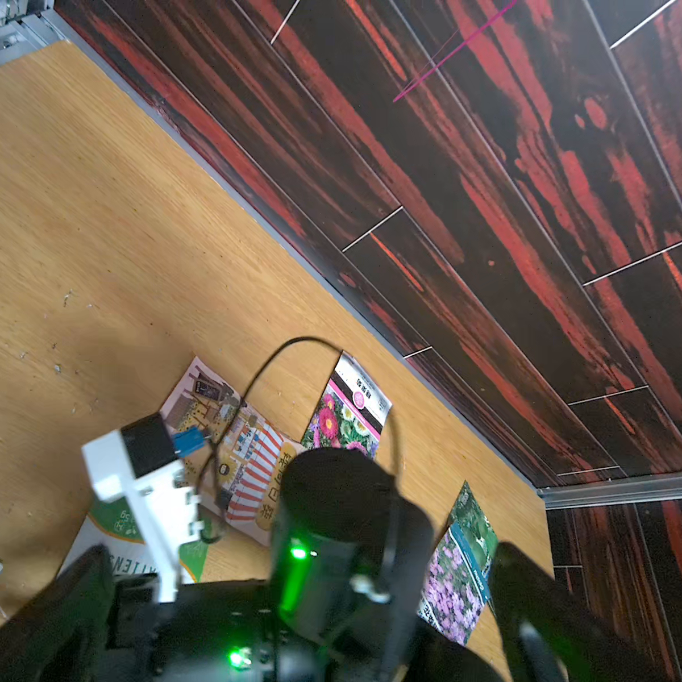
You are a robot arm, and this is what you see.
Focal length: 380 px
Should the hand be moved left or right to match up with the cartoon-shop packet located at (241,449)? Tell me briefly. For alignment with the cartoon-shop packet located at (241,449), the direction of travel is left.
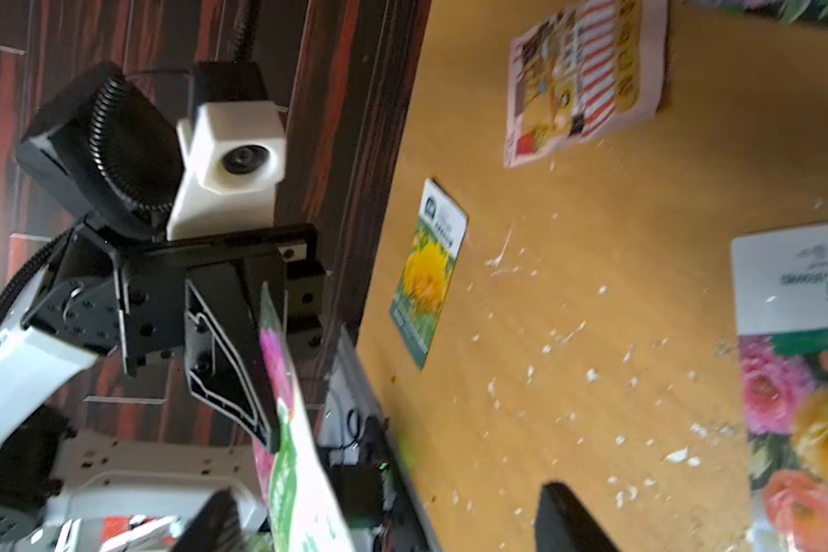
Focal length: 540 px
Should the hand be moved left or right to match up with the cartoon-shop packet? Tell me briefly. For alignment with the cartoon-shop packet, the direction of travel is right.
